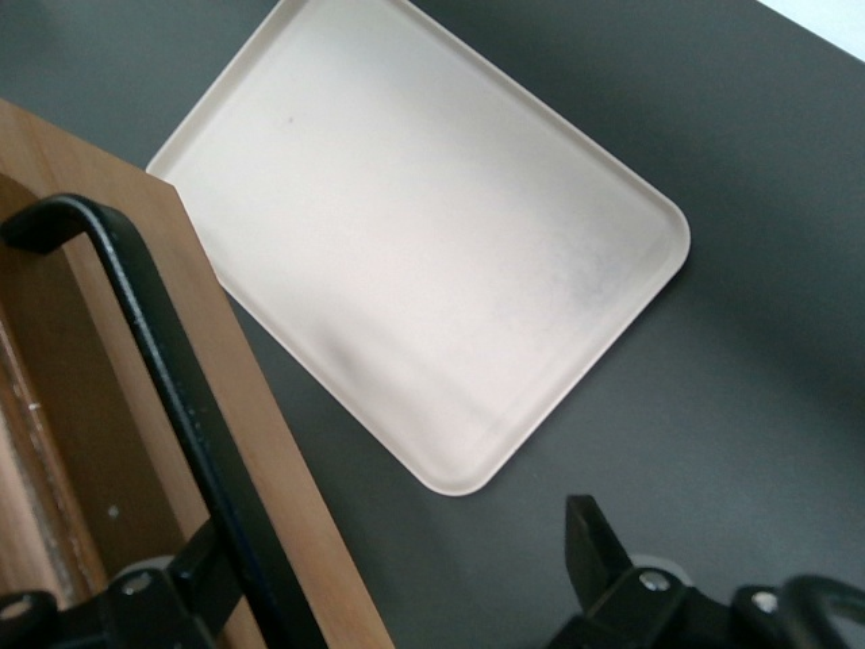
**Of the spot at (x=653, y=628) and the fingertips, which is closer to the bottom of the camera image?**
The spot at (x=653, y=628)

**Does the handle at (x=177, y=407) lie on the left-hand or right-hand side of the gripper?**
Left

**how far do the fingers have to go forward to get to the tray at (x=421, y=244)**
26.5 centimeters

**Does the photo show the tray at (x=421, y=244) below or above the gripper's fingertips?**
Above

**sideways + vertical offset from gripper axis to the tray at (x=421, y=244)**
0.6 centimeters to the left, then 8.3 centimeters up

